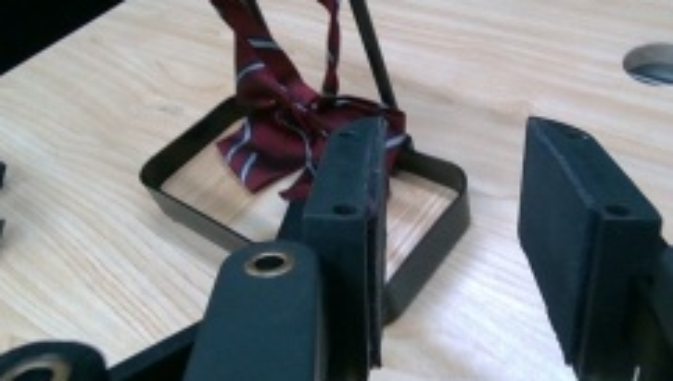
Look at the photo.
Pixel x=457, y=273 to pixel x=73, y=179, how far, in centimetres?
30.0 centimetres
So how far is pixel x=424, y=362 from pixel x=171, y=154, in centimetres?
22.3 centimetres
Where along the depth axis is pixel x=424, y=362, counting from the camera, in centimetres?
28.7 centimetres
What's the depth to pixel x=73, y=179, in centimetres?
46.6 centimetres
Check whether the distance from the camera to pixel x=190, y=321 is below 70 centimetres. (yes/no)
Yes
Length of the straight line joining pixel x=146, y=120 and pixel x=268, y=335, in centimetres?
46.4 centimetres
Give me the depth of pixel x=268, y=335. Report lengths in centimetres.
6.1 centimetres
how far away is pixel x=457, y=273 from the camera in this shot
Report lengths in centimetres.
31.6 centimetres
